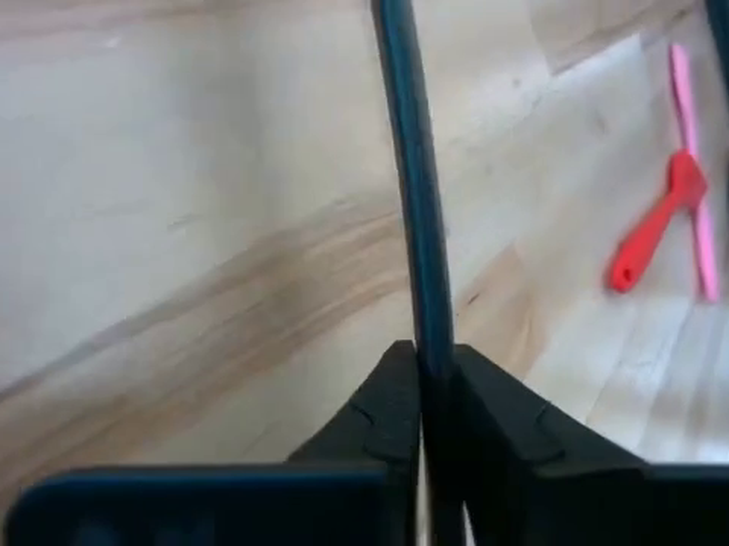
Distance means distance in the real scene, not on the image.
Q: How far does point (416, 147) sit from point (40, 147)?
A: A straight line from point (40, 147) to point (416, 147) would be 0.074 m long.
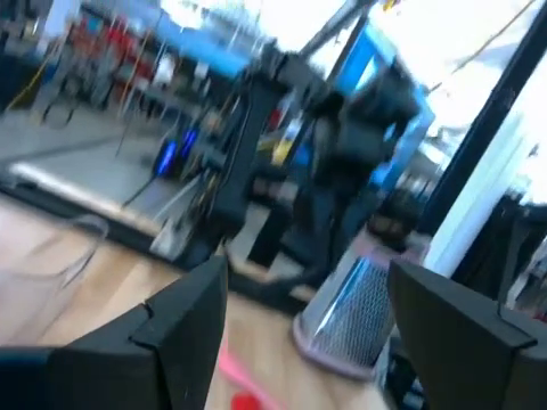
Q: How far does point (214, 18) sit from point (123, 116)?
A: A straight line from point (123, 116) to point (214, 18) would be 1.755 m long.
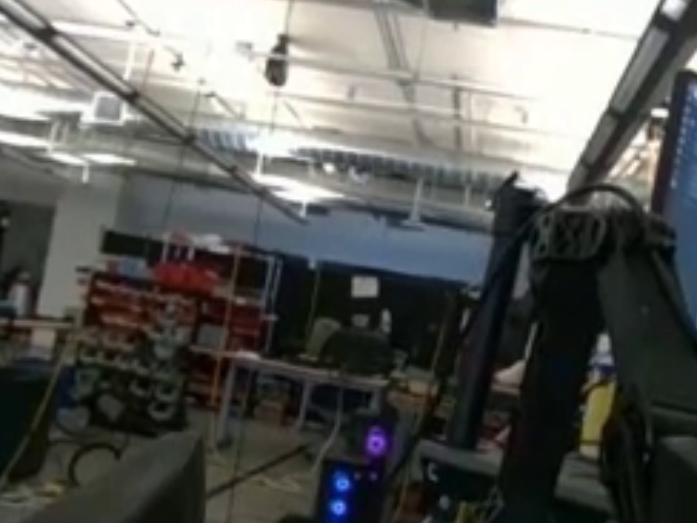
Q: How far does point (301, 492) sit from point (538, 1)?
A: A straight line from point (538, 1) to point (301, 492) would be 2.244 m long.
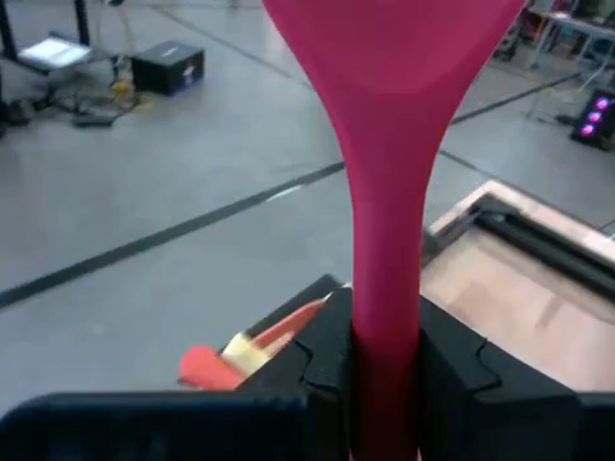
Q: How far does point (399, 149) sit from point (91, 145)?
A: A straight line from point (91, 145) to point (399, 149) would be 2.479 m long.
